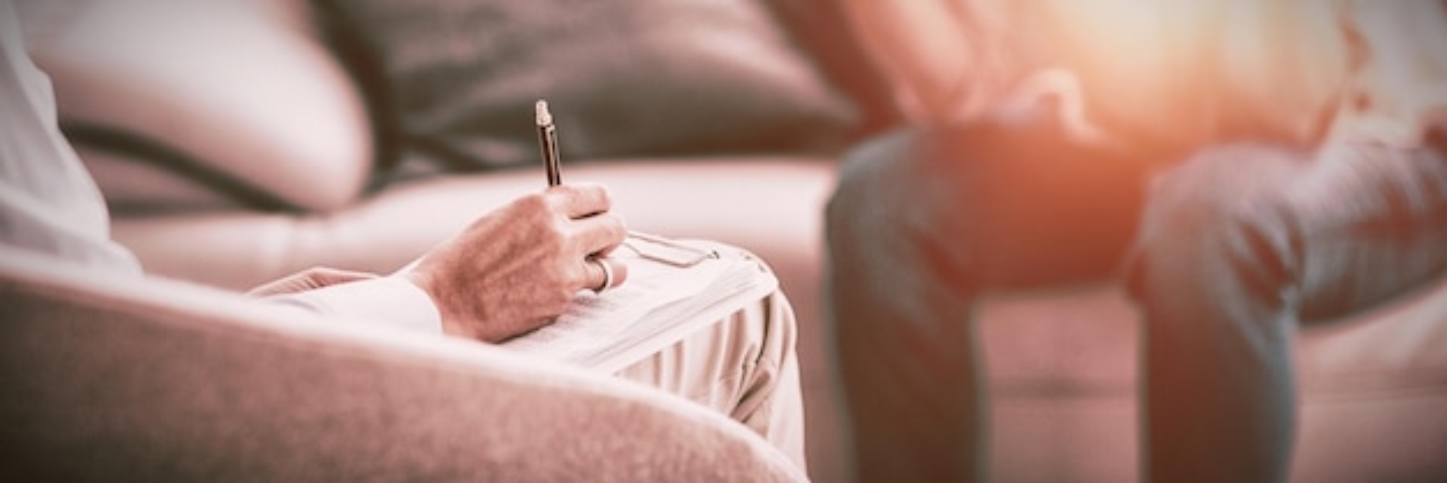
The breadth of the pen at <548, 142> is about 0.009 metres.
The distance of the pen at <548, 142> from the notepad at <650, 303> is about 0.126 metres.
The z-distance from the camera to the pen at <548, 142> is 1.076 metres.
